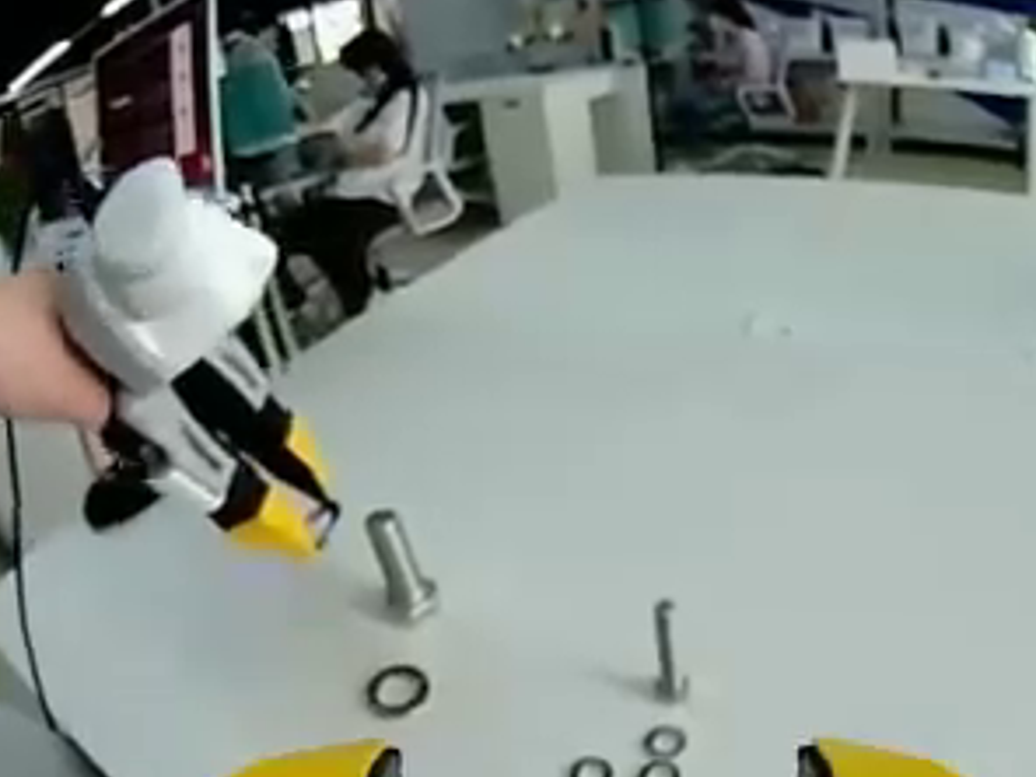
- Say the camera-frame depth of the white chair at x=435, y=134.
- Approximately 271.2 centimeters.
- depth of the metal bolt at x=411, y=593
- Roughly 38.7 centimeters.
